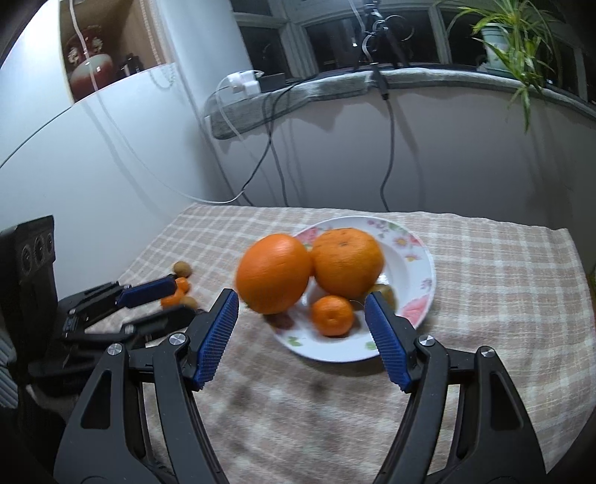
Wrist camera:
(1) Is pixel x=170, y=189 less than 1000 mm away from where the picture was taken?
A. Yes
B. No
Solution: A. Yes
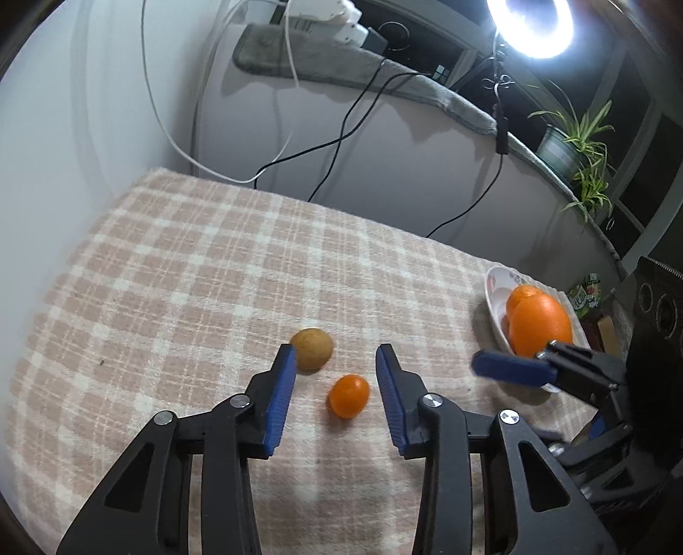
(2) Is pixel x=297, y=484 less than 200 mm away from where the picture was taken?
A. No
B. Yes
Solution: B. Yes
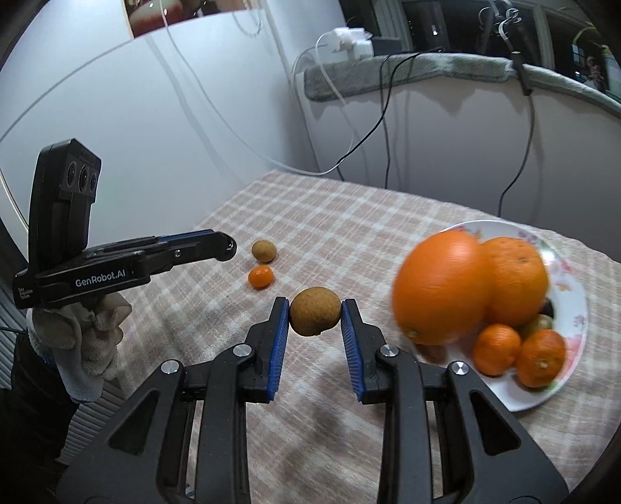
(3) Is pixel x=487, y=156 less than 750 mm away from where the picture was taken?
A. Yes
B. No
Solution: A. Yes
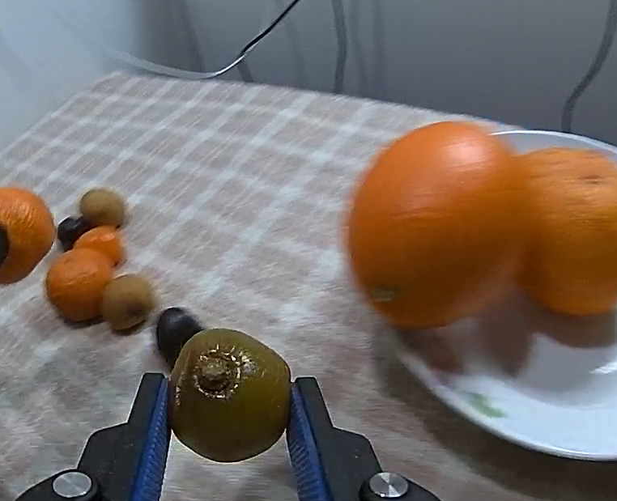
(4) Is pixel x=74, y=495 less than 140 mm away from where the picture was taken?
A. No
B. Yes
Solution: B. Yes
